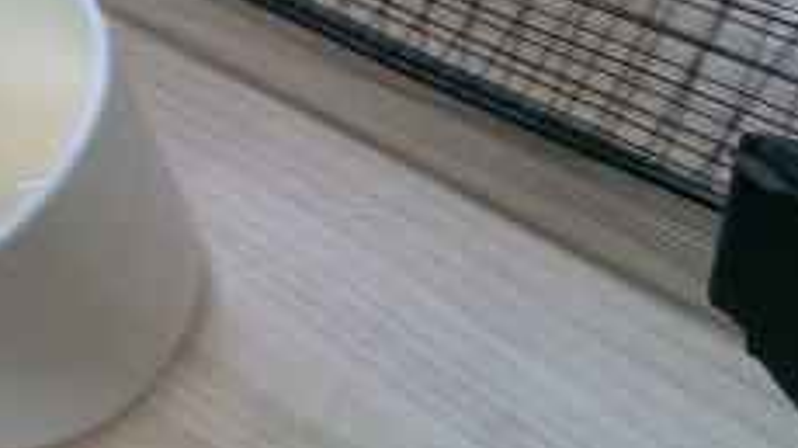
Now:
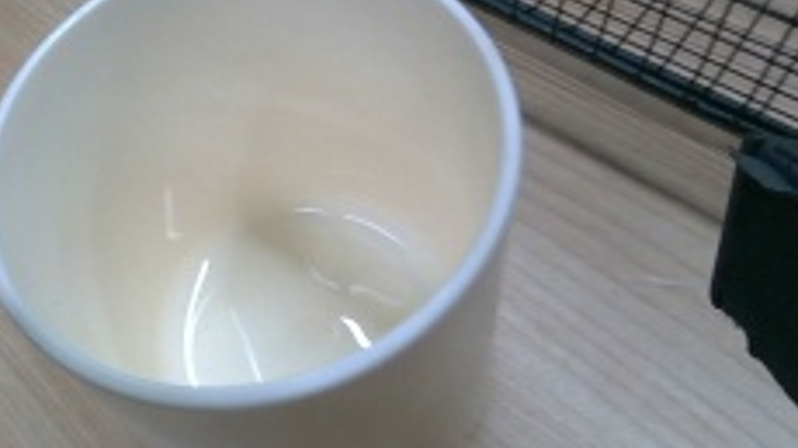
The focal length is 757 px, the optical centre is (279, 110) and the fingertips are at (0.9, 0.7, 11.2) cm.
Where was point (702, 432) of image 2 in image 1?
[373, 332]
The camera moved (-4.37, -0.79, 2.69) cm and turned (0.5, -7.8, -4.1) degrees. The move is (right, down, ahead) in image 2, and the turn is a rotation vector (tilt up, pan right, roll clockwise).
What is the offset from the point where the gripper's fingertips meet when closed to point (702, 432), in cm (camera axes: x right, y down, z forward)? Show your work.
Match in image 1: (373, 332)
Lens distortion: small
Without the rotation = (373, 332) rotated by (-0.5, 7.8, 4.1) degrees = (463, 355)
Shift in x = 463 - 702 = -239 px
Pixels from centre = 463 - 279 = 184 px
Depth = (focal length * move right - pixels from centre * move ahead) / shift = (757 * (-4.37) - 184 * 2.69) / (-239) = (-3308.09 - 494.96) / (-239) = -3803.05 / (-239) = 15.9 cm
Right of the camera = (x - centre x) * depth / focal length = (702 - 279) * 15.9 / 757 = 8.9 cm
Down from the camera = (y - centre y) * depth / focal length = (432 - 110) * 15.9 / 757 = 6.8 cm
Offset = (right, down, depth) - fingertips = (8.9, 6.8, 15.9) - (0.9, 0.7, 11.2) = (8.0, 6.1, 4.7) cm
Is that point where the fingertips would close? no
